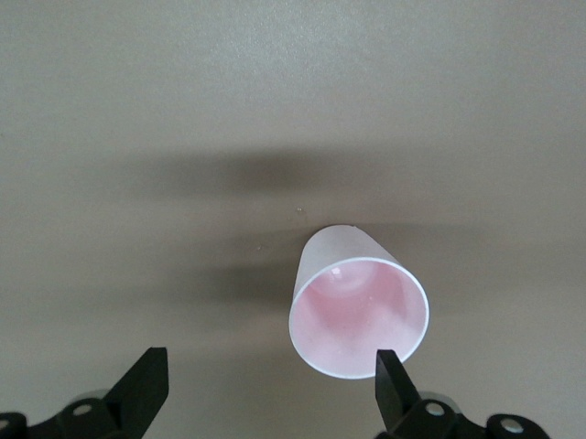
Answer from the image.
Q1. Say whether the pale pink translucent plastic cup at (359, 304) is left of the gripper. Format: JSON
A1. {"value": false}

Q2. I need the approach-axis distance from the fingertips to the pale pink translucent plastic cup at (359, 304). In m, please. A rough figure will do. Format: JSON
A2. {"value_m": 0.09}

